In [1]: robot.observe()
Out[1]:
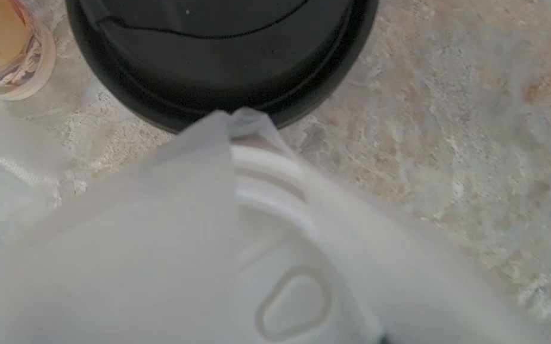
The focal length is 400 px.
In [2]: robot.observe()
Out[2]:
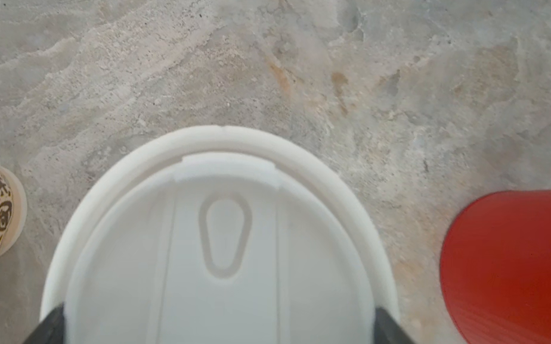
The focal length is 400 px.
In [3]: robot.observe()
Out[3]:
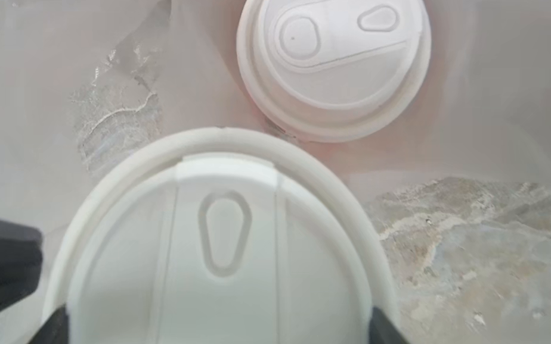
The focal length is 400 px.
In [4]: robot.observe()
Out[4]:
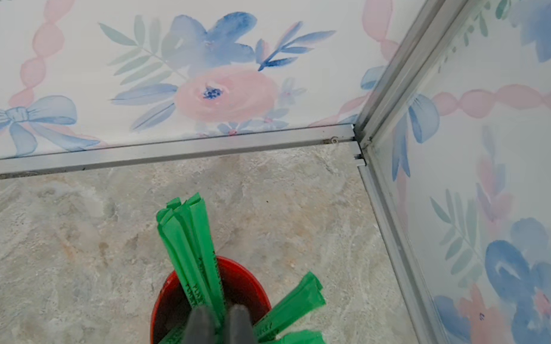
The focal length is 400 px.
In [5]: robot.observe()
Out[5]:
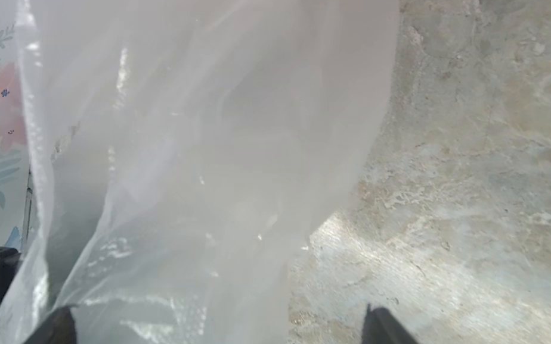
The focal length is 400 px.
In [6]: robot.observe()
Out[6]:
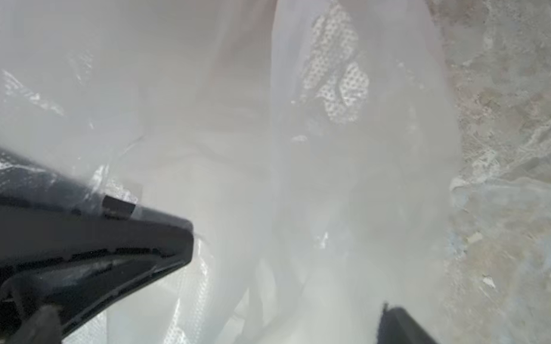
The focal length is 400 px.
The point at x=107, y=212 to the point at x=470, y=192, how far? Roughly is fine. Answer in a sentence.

Measured in 3D, the distance from the point at x=107, y=212 to the point at x=470, y=192 is 286 millimetres.

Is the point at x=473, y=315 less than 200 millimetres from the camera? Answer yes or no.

no

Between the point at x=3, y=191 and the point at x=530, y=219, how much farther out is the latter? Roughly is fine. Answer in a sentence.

Seen from the camera, the point at x=530, y=219 lies further off than the point at x=3, y=191 by about 207 millimetres.

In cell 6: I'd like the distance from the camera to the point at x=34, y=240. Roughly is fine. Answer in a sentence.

Seen from the camera, the point at x=34, y=240 lies at a depth of 118 millimetres.

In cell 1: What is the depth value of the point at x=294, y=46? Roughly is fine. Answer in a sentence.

The z-distance from the camera to the point at x=294, y=46 is 103 millimetres.

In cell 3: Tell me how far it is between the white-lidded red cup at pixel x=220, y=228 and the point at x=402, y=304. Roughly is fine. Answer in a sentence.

The 3D distance between the white-lidded red cup at pixel x=220, y=228 and the point at x=402, y=304 comes to 299 millimetres.

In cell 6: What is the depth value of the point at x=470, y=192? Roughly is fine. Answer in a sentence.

The point at x=470, y=192 is at a depth of 336 millimetres.

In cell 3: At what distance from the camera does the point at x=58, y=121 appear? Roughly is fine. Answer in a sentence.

The point at x=58, y=121 lies at roughly 358 millimetres from the camera.

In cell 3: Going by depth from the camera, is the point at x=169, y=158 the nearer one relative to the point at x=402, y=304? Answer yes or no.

yes

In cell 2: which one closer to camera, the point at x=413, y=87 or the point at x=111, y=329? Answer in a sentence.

Out of the point at x=413, y=87 and the point at x=111, y=329, closest to the camera is the point at x=111, y=329.

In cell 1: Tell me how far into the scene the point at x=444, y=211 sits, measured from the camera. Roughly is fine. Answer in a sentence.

The depth of the point at x=444, y=211 is 286 millimetres.

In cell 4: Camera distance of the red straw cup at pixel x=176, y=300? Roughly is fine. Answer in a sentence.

The red straw cup at pixel x=176, y=300 is at a depth of 385 millimetres.

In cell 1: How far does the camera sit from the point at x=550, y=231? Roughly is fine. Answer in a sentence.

The camera depth at the point at x=550, y=231 is 291 millimetres.

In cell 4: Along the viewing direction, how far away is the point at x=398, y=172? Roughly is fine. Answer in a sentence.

From the lens, the point at x=398, y=172 is about 622 millimetres away.

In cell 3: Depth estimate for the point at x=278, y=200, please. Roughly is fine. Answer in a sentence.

From the lens, the point at x=278, y=200 is about 95 millimetres away.

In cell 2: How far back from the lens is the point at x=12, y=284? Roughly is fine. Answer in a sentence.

The point at x=12, y=284 lies at roughly 258 millimetres from the camera.

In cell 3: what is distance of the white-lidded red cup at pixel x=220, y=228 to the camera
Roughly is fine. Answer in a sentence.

The distance between the lens and the white-lidded red cup at pixel x=220, y=228 is 93 millimetres.

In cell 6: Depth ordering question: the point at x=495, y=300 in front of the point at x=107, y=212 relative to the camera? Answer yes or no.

no

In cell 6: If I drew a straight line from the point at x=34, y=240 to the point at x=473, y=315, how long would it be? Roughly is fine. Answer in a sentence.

Taking depth into account, the point at x=34, y=240 and the point at x=473, y=315 are 321 millimetres apart.

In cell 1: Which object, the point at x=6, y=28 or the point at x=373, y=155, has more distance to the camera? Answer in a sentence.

Comparing how far the point at x=6, y=28 and the point at x=373, y=155 are from the camera, the farther is the point at x=373, y=155.

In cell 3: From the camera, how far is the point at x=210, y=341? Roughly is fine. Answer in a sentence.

The camera depth at the point at x=210, y=341 is 89 millimetres.

